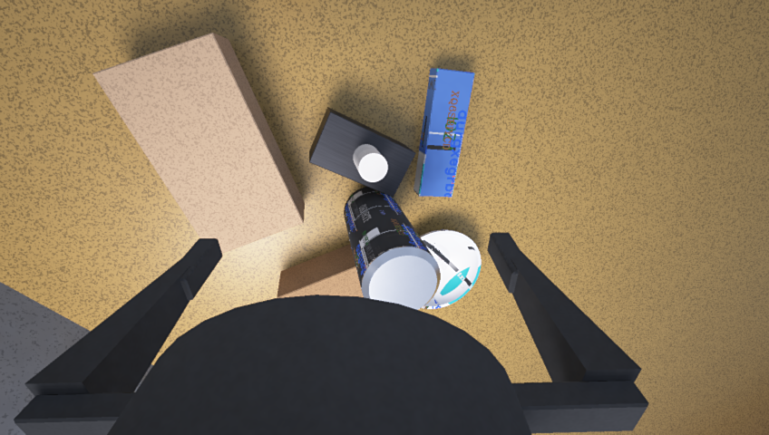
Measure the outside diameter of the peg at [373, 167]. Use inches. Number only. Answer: 0.8
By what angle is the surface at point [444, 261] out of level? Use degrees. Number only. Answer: 1
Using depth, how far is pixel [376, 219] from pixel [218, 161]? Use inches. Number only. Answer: 4.8
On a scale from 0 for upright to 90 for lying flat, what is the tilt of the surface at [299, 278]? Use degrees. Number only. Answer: 0
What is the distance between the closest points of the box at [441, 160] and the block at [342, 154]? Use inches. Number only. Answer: 0.6
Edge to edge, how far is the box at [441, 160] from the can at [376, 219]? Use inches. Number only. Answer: 0.9
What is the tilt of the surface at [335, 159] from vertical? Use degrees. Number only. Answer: 90
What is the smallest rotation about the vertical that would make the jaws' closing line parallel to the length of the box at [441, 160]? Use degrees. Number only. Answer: 83
